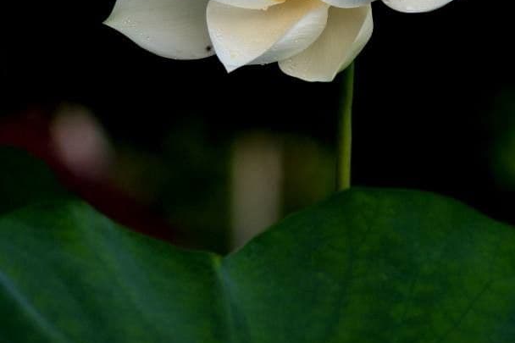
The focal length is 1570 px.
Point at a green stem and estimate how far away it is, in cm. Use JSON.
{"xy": [344, 127], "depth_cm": 76.4}
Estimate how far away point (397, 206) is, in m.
0.723
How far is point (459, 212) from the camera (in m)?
0.725
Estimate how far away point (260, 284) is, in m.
0.710
